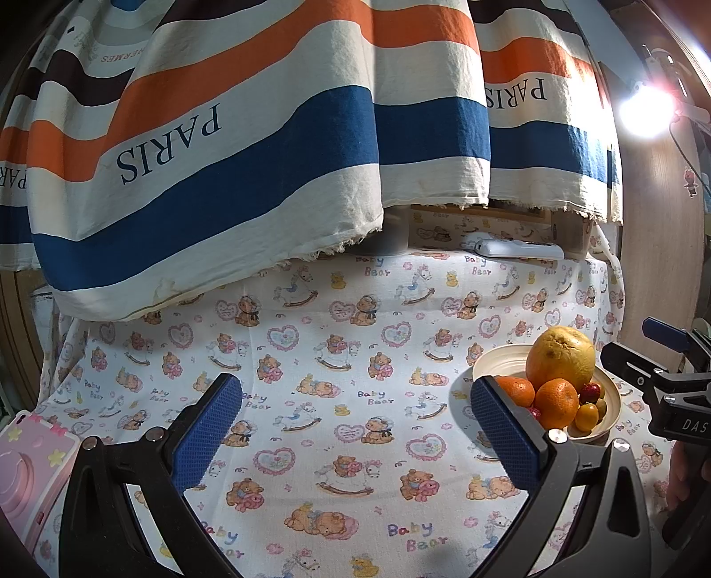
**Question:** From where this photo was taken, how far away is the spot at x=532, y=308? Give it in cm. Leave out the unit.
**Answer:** 33.7

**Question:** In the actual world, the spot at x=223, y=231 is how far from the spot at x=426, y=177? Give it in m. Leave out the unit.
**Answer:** 0.195

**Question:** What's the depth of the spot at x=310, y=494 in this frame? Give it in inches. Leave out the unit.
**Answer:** 6.4

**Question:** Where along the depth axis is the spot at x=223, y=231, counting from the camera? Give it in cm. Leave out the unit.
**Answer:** 20.9

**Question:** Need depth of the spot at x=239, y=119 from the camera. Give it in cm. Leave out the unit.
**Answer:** 19.0

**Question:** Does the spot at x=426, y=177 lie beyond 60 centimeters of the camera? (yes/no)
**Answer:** No.

